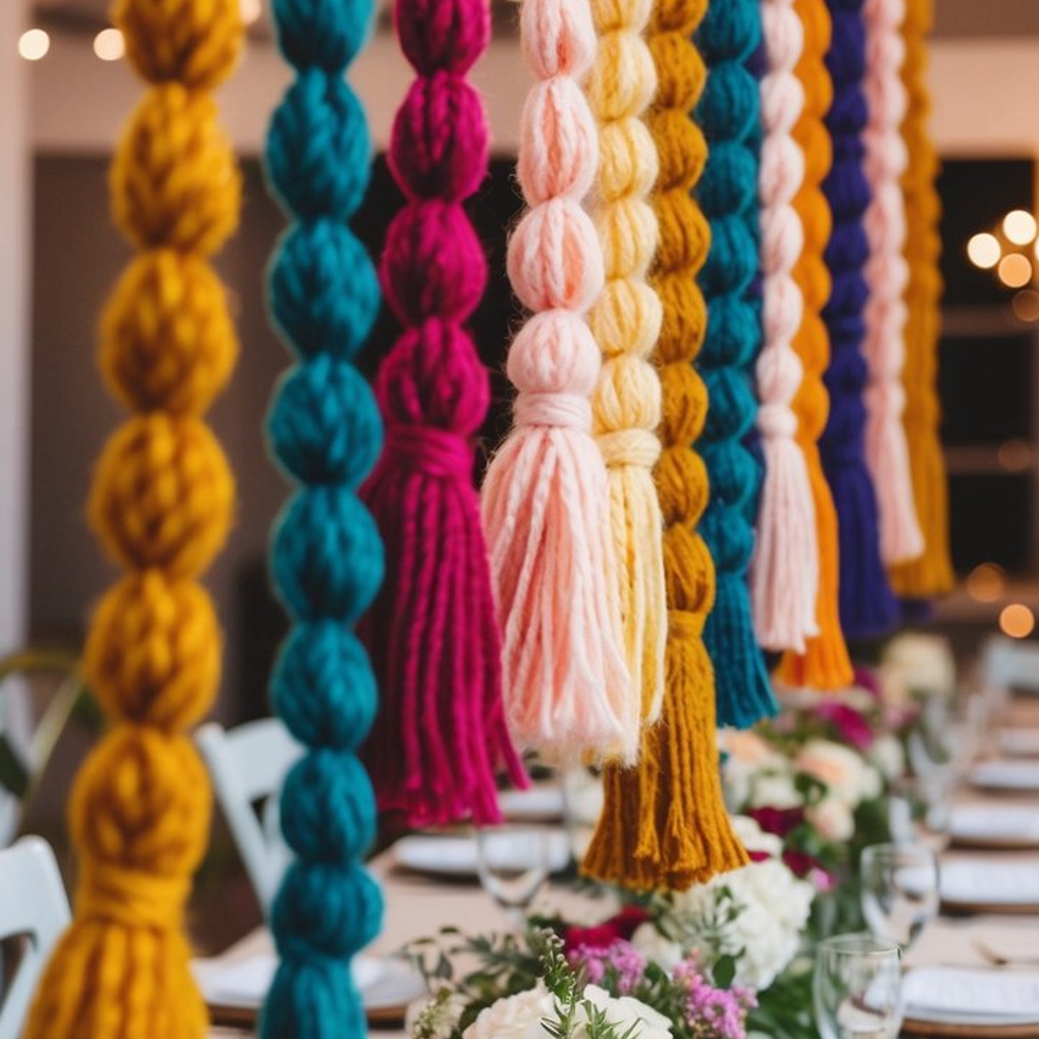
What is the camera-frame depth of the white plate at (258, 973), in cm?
206.2
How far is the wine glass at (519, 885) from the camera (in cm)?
202.9
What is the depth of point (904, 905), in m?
1.941
